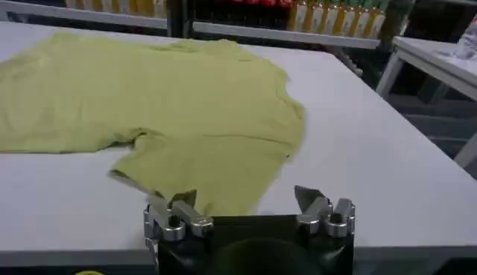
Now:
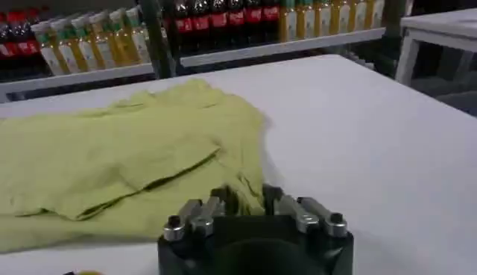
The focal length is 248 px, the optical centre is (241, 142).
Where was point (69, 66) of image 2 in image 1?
[84, 2]
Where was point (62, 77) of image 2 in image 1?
[73, 10]
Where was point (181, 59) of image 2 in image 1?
[194, 23]
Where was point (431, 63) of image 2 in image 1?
[413, 83]
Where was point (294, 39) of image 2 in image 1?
[300, 31]
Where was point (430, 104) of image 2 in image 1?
[385, 106]
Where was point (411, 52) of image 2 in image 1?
[394, 68]
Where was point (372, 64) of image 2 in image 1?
[361, 71]
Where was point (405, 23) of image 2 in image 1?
[396, 41]
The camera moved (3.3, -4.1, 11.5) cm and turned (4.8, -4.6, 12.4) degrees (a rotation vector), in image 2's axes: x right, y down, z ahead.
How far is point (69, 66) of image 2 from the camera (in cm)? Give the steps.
In image 1: (84, 2)
Lens distortion: small
With the camera's turn undone = (84, 2) rotated by (-4.8, 4.6, -12.4) degrees = (94, 65)
Parallax in x = 94 − 69 = 25 px
Pixels from centre = 94 − 241 = -147 px
Depth = (focal length × move right − pixels from centre × move ahead) / parallax = (248 × 3.3 − (-147) × 11.5) / 25 = (818.4 − (-1690.5)) / 25 = 2508.9 / 25 = 100.4 cm
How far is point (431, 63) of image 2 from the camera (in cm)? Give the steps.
In image 1: (413, 83)
Lens distortion: small
With the camera's turn undone = (413, 83) rotated by (-4.8, 4.6, -12.4) degrees = (424, 63)
Parallax in x = 424 − 431 = -7 px, too small to triangulate
Depth ≈ 208.4 cm
